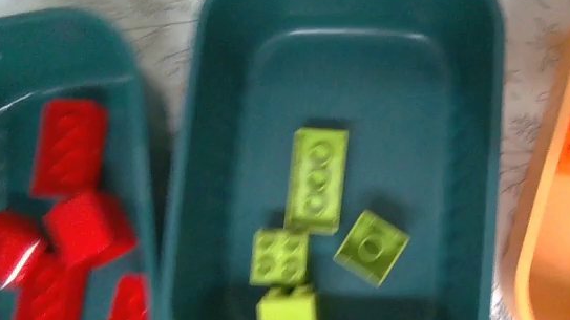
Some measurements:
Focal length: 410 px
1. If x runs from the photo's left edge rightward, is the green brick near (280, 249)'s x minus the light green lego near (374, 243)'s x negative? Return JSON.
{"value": "yes"}
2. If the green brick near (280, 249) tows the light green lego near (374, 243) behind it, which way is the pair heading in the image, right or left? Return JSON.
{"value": "left"}
